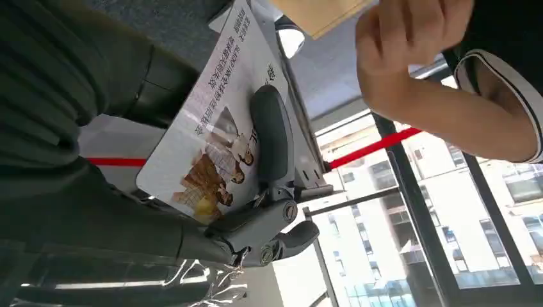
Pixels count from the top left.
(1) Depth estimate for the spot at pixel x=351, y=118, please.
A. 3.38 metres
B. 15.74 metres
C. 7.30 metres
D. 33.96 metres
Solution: A.
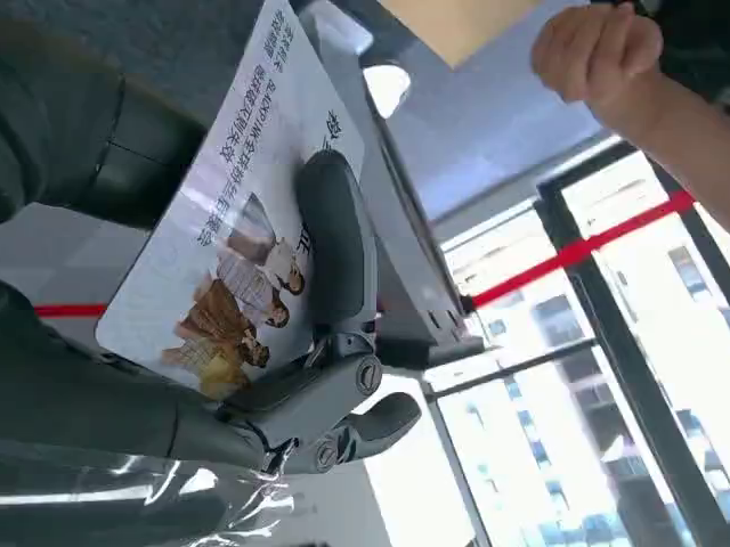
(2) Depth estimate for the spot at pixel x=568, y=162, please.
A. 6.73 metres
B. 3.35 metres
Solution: B.
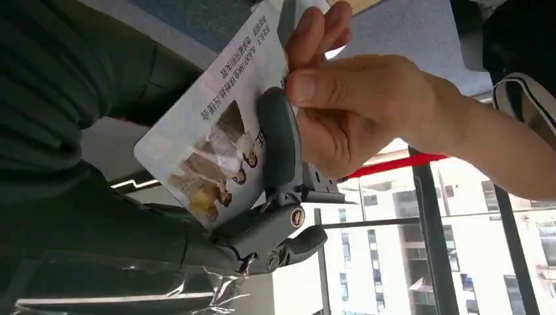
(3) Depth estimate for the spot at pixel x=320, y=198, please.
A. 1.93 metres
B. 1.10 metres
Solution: B.
